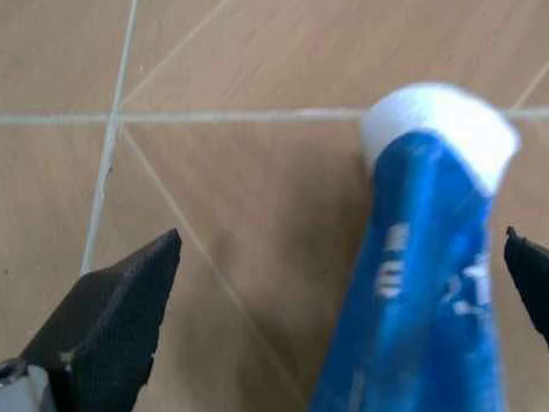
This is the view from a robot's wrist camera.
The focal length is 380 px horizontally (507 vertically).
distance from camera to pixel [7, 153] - 20.0 centimeters
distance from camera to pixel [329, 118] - 18.2 centimeters
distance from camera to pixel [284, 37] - 19.8 centimeters
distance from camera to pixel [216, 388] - 15.4 centimeters
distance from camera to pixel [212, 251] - 17.1 centimeters
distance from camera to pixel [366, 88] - 18.3 centimeters
